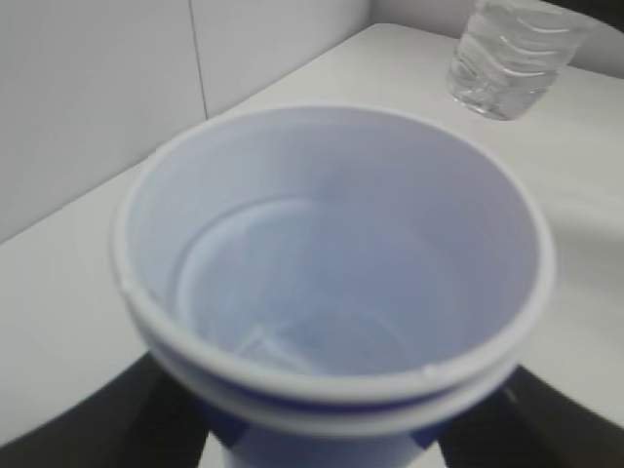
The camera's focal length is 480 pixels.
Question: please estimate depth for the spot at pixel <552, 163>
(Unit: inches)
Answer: 18.2 inches.

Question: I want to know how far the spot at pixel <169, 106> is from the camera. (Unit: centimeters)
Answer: 43.9 centimeters.

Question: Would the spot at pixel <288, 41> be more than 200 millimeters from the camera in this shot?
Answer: Yep.

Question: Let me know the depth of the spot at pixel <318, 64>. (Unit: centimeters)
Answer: 61.9 centimeters.

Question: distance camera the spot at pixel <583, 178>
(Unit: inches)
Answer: 17.5 inches.

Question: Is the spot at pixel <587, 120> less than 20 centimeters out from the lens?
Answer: Nope.

